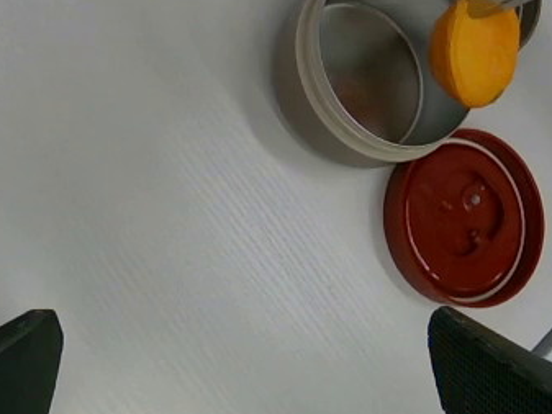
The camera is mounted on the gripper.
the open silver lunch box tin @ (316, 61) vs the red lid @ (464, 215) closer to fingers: The open silver lunch box tin
